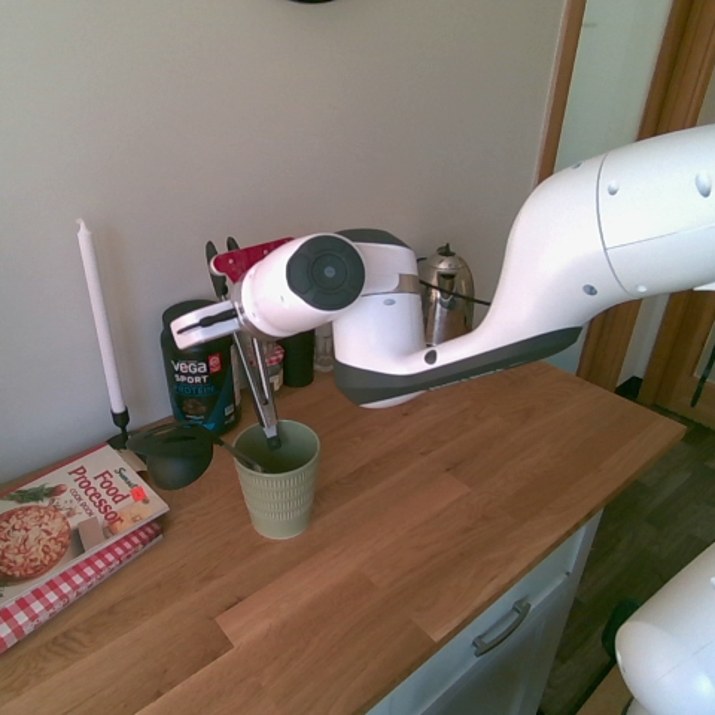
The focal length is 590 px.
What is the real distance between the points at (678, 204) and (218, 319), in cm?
43.6
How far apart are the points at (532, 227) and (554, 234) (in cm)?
2.0
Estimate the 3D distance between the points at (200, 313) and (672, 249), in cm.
45.1
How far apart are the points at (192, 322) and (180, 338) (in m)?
0.04
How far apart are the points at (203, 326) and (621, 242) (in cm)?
41.0
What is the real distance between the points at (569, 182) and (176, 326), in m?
0.44
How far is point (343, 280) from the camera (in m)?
0.53
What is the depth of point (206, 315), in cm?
66.4
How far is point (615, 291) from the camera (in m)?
0.43
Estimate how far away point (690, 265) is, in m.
0.40
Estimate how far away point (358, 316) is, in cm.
59.0
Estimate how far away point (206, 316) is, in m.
0.66
